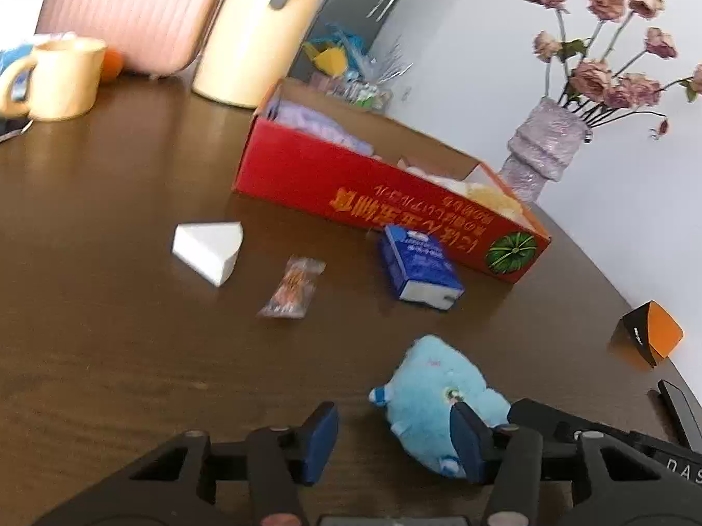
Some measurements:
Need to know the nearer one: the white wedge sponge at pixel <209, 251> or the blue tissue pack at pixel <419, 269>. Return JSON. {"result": "white wedge sponge"}
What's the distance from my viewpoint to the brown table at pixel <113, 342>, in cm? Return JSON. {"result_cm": 15}
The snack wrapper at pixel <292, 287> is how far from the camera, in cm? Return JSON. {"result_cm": 23}
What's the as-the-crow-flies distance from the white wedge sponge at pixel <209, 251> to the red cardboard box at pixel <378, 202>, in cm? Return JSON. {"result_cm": 17}
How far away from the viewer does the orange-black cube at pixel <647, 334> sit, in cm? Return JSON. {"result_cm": 56}
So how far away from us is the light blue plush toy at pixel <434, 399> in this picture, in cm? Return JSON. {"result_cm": 17}
